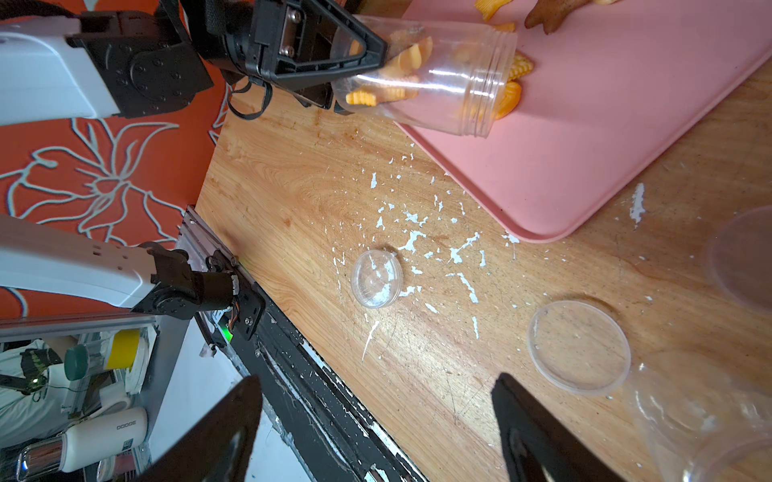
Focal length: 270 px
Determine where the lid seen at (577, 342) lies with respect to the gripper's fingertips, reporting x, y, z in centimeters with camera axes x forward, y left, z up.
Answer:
(12.0, -15.8, -2.9)
